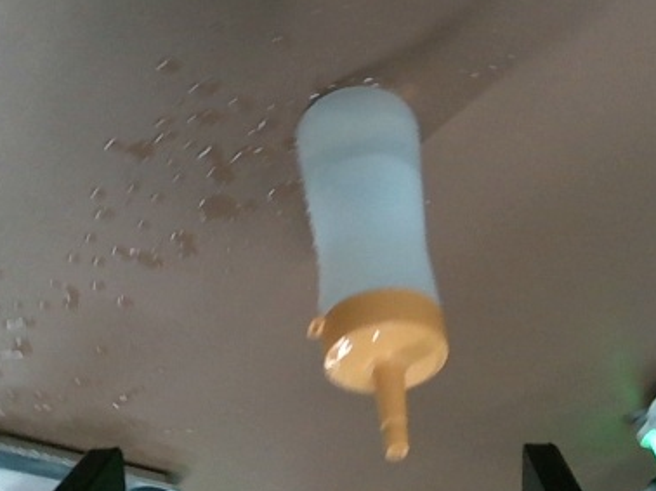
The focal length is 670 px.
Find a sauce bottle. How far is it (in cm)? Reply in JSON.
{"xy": [367, 240], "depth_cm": 30.9}
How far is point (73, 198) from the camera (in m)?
0.412
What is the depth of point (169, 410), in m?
0.597
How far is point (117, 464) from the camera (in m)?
0.143
